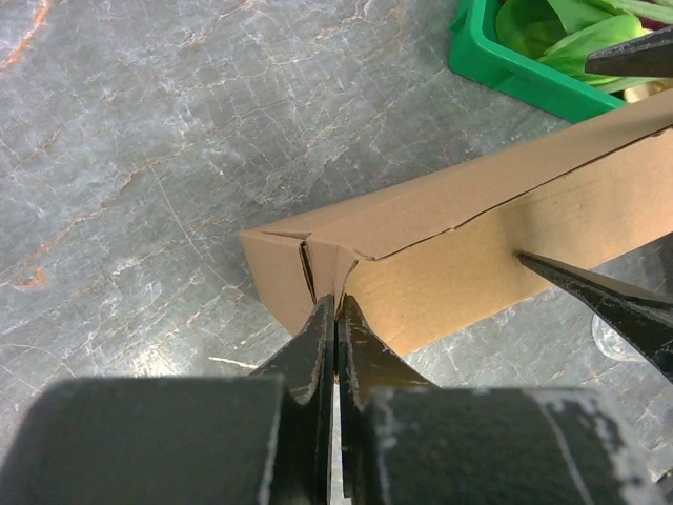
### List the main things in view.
cardboard box, green basket, green leaves, black grippers, grey marbled surface

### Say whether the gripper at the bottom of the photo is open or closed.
closed or nearly closed

### How far into the scene is the box at (473, 242), counting from the camera, in cm? Digits only.
19.0

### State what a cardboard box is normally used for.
packing and storing things

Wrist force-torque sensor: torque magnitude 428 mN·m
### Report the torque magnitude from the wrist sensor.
428 mN·m

### Does the direction the gripper faces take it within 3 cm of the box at (473, 242)? Reply YES or NO.
NO

